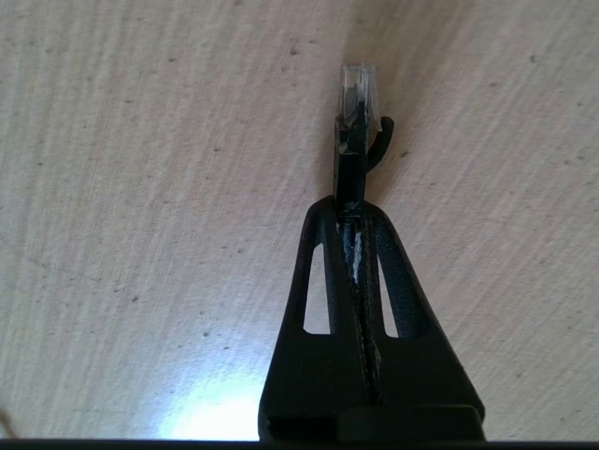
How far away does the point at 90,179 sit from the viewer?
109 millimetres

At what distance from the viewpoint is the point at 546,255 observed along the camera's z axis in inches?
4.87

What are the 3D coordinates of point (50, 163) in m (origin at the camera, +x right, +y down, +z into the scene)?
(-0.065, -0.016, 0.107)

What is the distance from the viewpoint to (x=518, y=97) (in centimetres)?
10.0

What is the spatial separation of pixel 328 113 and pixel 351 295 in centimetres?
4.5

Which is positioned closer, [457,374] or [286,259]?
[457,374]

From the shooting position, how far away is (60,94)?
0.324 feet

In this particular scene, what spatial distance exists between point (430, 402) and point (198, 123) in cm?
8.1

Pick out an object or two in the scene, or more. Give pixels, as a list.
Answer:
- ethernet cable (352, 134)

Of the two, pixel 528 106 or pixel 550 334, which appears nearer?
pixel 528 106

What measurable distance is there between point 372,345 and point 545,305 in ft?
0.285

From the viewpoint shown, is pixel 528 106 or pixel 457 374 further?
pixel 528 106

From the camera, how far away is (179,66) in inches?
3.77

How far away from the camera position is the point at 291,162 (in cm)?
10.8

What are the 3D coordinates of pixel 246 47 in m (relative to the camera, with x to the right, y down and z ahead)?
(-0.012, -0.041, 0.094)

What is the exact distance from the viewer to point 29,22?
9.1 centimetres

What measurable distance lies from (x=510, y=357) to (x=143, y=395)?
136 mm

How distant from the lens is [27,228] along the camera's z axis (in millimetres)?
117
